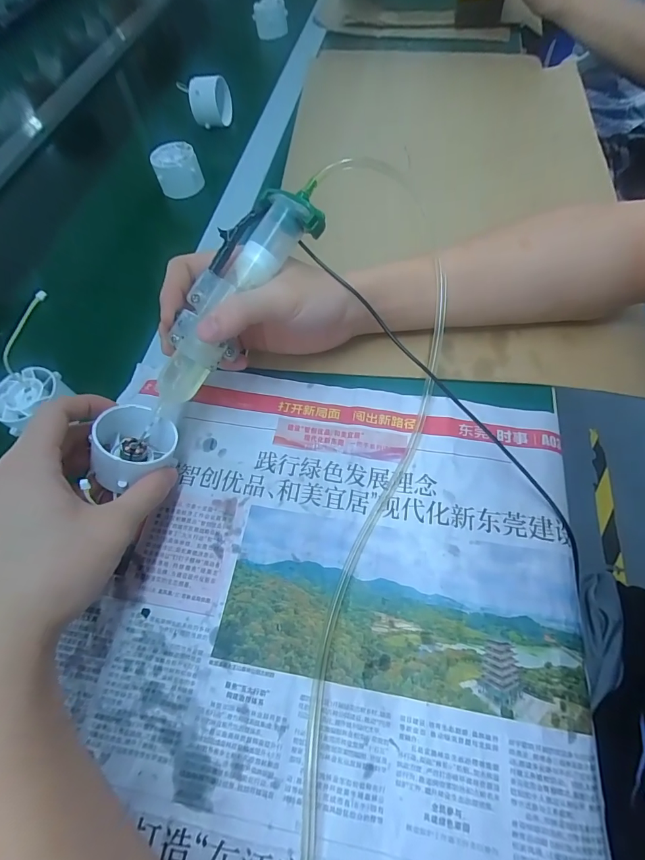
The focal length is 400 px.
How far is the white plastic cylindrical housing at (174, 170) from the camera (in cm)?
47.4
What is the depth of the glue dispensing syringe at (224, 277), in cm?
26.9
